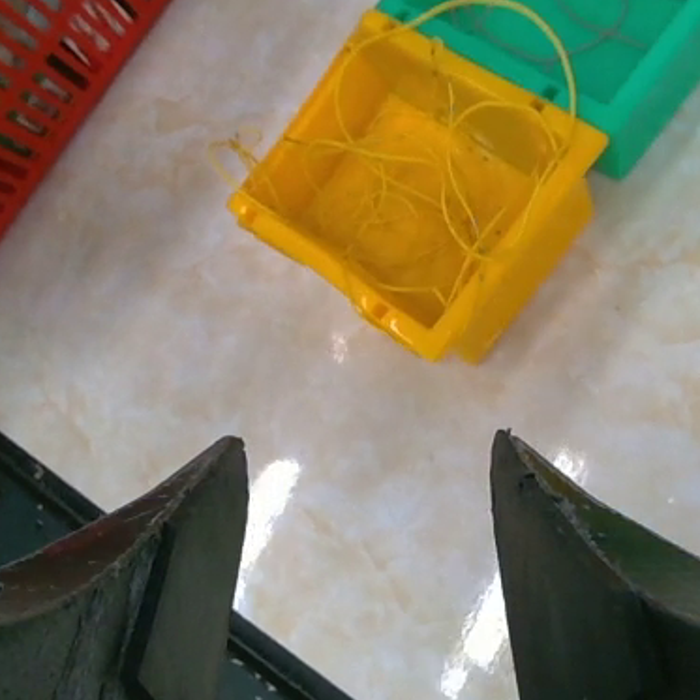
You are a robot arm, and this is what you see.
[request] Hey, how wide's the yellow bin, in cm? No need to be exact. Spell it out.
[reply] sixteen centimetres
